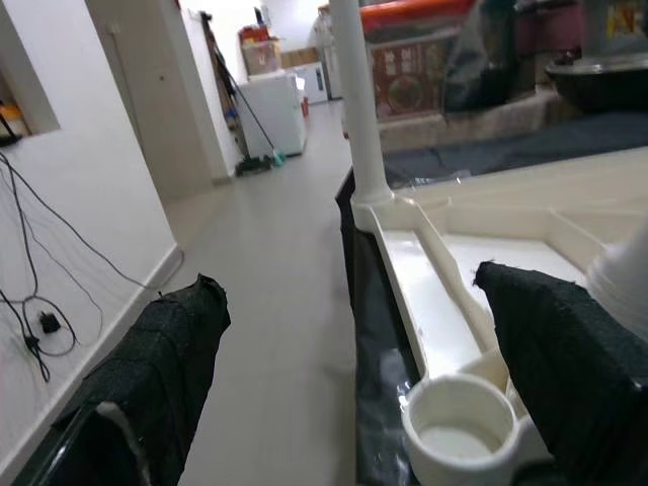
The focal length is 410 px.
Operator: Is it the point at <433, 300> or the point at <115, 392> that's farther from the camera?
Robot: point at <433, 300>
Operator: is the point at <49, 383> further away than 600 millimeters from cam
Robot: yep
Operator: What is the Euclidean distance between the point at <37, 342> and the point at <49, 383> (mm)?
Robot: 134
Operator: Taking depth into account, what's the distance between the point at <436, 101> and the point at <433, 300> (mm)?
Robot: 883
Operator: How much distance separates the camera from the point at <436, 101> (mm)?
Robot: 1092
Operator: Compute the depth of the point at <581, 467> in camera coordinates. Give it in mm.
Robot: 70
